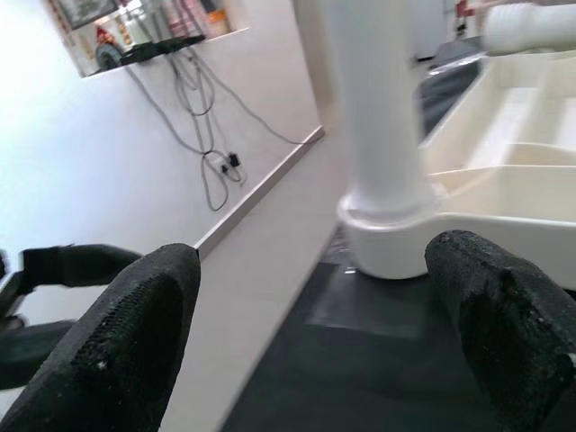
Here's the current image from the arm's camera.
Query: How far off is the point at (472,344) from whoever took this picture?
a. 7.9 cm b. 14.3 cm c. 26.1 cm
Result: a.
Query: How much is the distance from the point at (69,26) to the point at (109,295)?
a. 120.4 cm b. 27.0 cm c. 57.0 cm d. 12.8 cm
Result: a.
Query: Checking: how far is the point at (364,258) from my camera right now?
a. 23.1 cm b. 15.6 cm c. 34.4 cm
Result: a.
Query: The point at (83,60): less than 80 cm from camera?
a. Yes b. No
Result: b.
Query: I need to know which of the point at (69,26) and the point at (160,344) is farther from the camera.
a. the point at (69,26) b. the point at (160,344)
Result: a.
